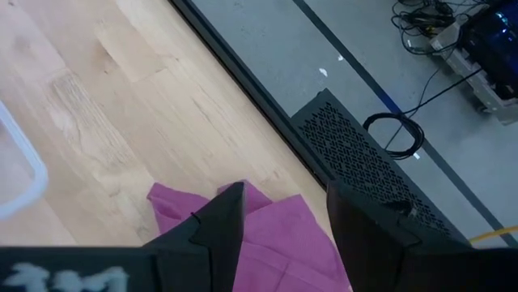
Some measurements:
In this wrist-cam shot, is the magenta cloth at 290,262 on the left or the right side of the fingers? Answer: right
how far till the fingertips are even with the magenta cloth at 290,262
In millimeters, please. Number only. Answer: 111
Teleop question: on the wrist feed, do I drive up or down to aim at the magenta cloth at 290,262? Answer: down
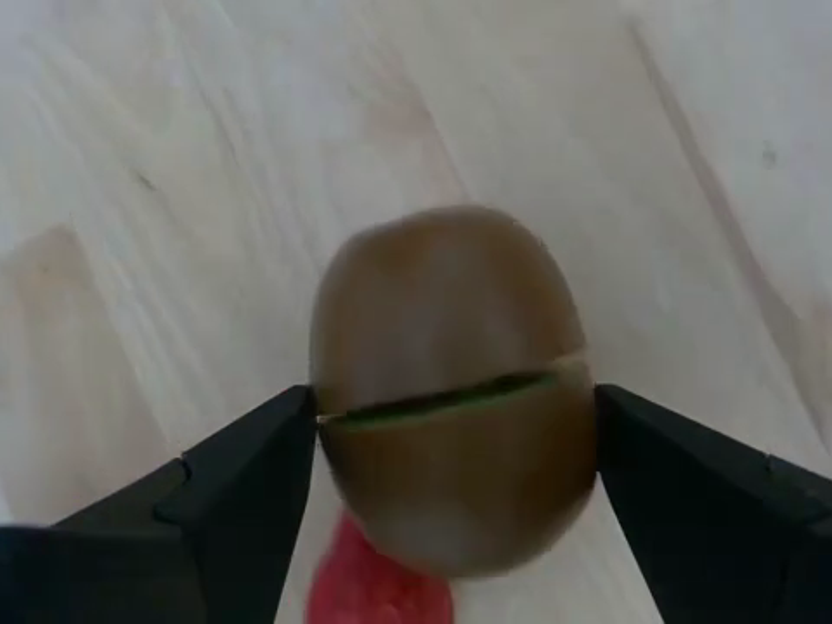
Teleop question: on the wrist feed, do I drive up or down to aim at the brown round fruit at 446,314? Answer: up
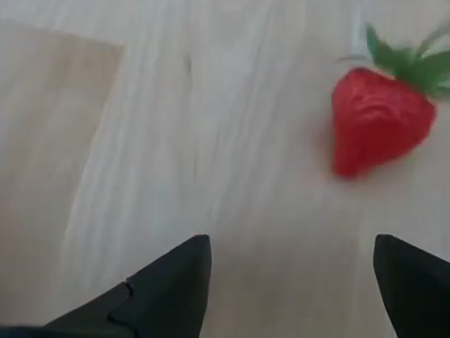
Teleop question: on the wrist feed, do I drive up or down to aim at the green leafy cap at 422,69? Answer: up
